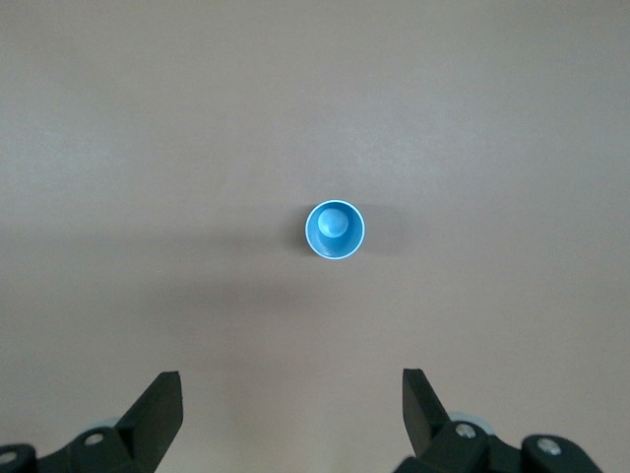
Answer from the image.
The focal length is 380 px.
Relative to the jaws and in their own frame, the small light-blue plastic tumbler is 0.044 metres to the right, 0.027 metres up and 0.445 metres forward.
